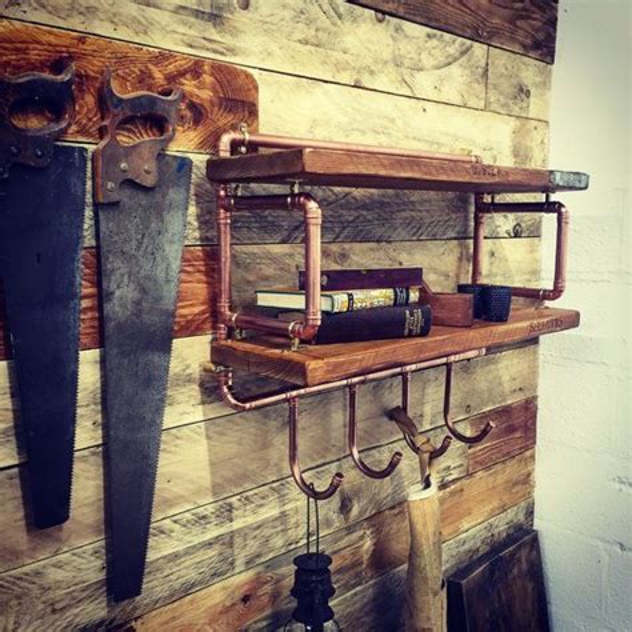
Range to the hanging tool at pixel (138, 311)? Around 60.4 inches.
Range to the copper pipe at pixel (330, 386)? Around 66.5 inches.
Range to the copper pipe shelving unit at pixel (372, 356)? Around 61.6 inches.
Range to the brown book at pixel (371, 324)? Around 63.8 inches.
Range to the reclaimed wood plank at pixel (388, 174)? Around 60.3 inches.
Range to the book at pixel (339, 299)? Around 62.9 inches.
